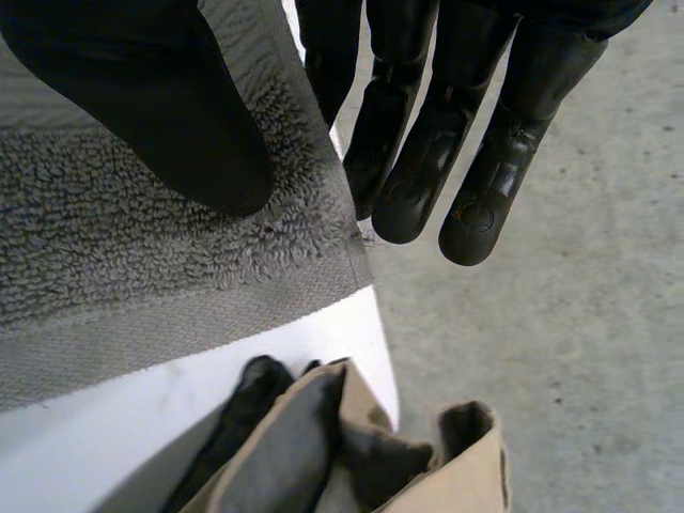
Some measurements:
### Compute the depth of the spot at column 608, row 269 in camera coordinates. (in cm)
Somewhere near 49.2 centimetres.

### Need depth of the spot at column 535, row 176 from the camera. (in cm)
50.4 centimetres or so.

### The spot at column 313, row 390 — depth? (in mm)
237 millimetres or so.

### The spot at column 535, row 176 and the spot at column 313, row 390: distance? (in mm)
approx 403 millimetres

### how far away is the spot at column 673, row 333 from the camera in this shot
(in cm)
Its depth is about 47.9 centimetres.

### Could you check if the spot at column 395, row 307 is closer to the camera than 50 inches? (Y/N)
Y

